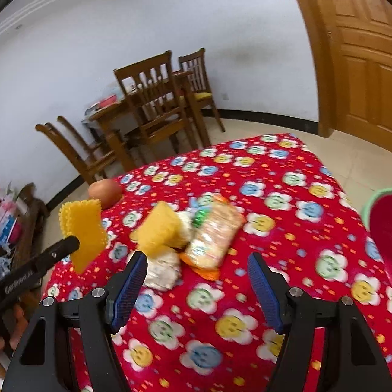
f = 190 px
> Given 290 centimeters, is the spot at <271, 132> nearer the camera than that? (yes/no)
Yes
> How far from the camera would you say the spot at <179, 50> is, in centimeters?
About 182.1 centimeters
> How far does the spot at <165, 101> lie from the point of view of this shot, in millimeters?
About 1151 millimeters
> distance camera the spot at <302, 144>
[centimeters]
About 33.9 centimeters
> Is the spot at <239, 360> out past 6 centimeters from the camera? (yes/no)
Yes
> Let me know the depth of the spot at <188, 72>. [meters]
About 1.212 meters
